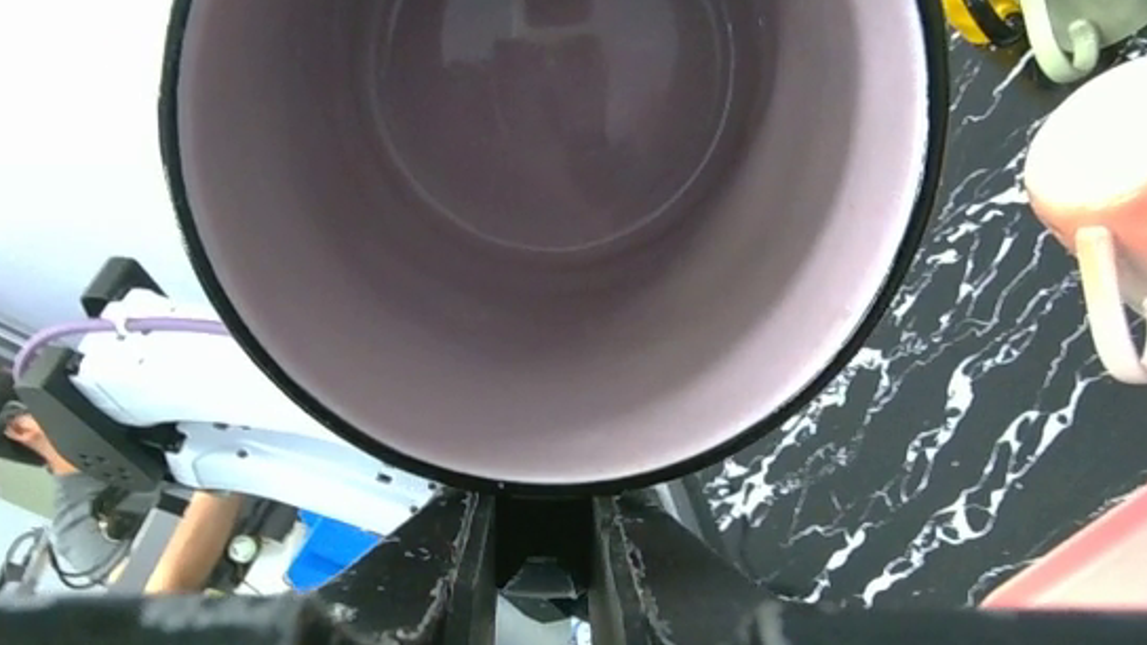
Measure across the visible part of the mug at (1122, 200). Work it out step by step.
Actual size ≈ 13.2 cm
Edge pixels: (1122, 64), (1122, 380)
Size in the image = 380 - 64 = 316 px
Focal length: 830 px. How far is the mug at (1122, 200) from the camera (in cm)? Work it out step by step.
Depth = focal length * actual size / size in the image = 830 * 13.2 / 316 = 34.7 cm
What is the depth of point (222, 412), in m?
0.43
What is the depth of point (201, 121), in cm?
9.0
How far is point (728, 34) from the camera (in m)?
0.12
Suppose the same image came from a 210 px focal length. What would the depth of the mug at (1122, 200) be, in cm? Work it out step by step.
Depth = focal length * actual size / size in the image = 210 * 13.2 / 316 = 8.8 cm
